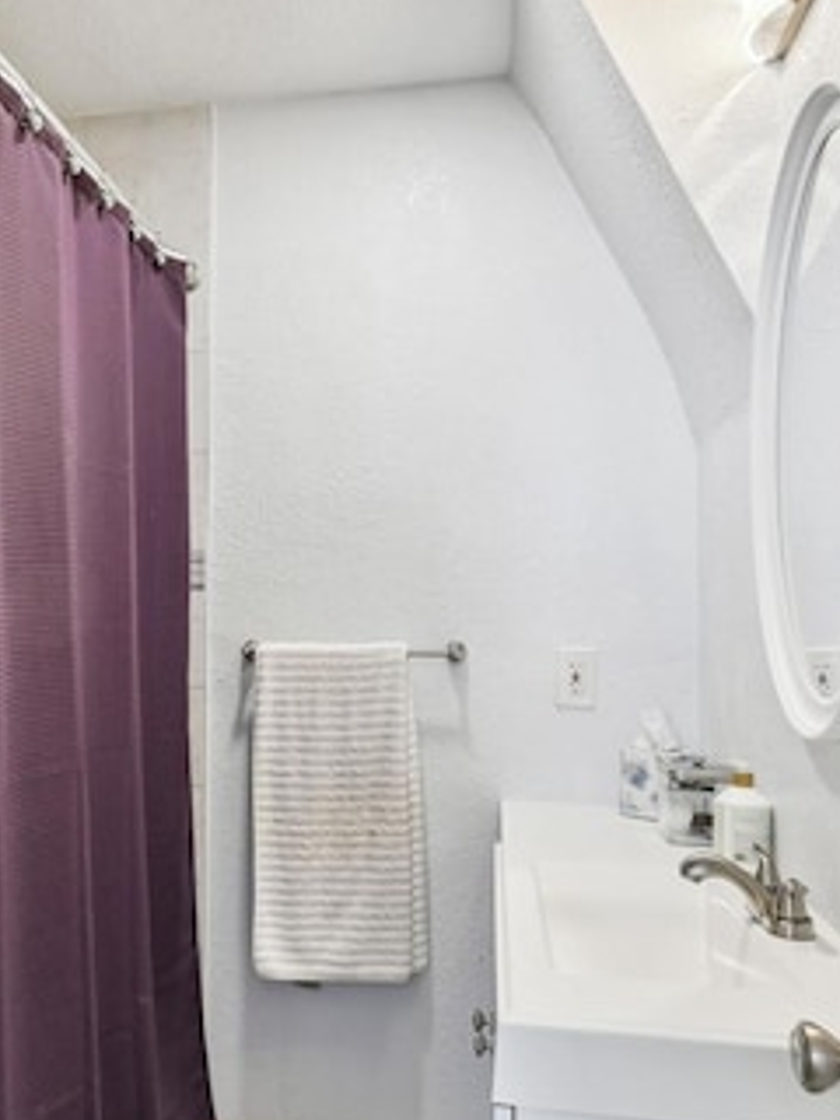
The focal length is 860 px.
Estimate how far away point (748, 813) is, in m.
1.22
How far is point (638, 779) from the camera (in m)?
1.58
